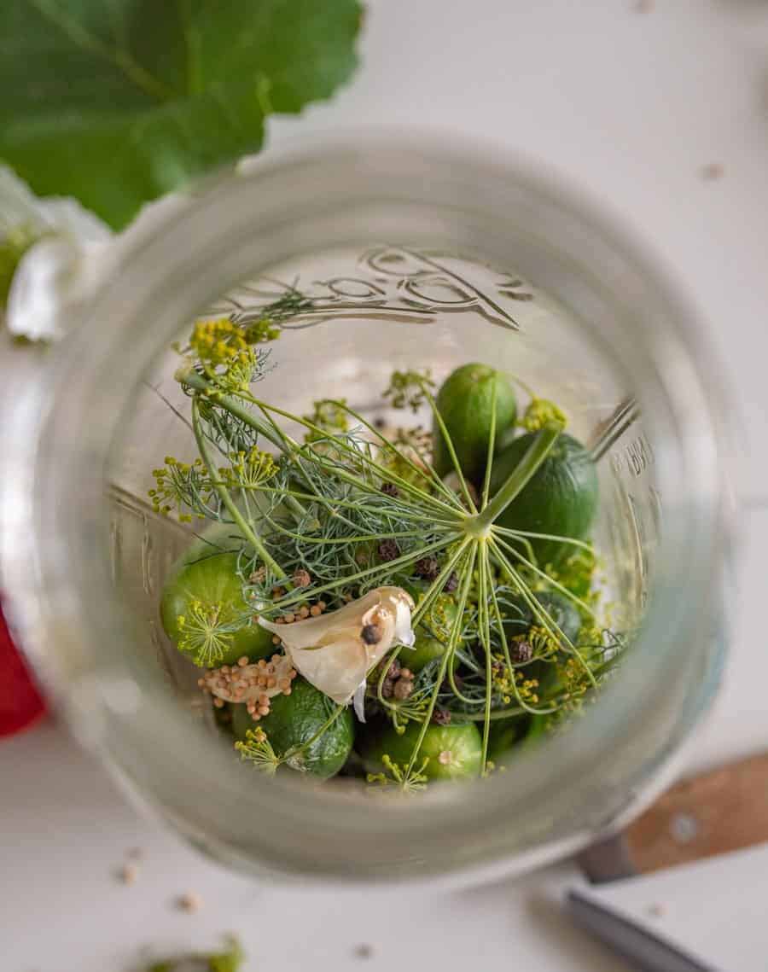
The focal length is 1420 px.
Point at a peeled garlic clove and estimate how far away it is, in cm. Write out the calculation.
Position in the image: (348, 640)
Opposite edges: (293, 666), (412, 607)
Span in the image = √((412 − 293)² + (666 − 607)²) = 133 px
Real span ≈ 2.6 cm
Depth = focal length × real span / span in the image = 1420 × 2.6 / 133 = 27.8 cm
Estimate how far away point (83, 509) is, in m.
0.256
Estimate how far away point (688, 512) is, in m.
0.259
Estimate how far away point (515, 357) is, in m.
0.326
